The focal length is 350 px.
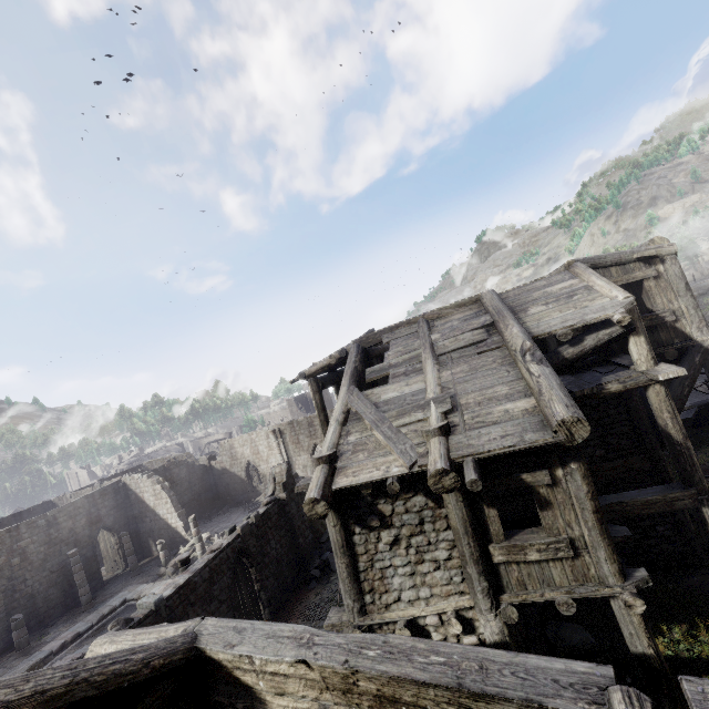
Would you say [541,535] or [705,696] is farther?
[541,535]

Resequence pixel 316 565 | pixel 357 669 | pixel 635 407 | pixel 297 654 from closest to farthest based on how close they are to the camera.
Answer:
pixel 357 669, pixel 297 654, pixel 635 407, pixel 316 565

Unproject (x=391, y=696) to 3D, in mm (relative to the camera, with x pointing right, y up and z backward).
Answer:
(299, -2757, -2859)

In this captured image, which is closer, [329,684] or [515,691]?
[515,691]

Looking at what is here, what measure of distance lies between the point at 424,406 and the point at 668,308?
7.71 metres

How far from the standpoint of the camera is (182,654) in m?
3.83

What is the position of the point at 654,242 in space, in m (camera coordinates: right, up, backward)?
(8.32, 3.12, -9.84)

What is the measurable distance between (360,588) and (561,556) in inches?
154

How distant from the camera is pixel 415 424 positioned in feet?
24.5

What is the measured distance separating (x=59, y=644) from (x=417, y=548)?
24466 millimetres

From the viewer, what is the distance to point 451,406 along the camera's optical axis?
7.36m

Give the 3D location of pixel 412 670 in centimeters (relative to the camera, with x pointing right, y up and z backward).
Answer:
(46, -251, -281)

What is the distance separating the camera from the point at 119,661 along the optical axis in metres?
3.43

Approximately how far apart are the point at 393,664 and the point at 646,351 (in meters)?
8.43

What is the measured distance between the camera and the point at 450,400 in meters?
7.48

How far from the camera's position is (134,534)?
30.0 meters

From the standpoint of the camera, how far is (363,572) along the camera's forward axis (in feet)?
24.2

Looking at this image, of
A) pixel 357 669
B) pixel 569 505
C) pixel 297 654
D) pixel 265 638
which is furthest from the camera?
pixel 569 505

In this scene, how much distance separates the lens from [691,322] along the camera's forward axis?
31.4ft

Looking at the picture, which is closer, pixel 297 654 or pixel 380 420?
pixel 297 654

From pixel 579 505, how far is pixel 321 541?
16.7 m

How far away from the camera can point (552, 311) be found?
887 centimetres

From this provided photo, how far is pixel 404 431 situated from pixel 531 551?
3085 mm
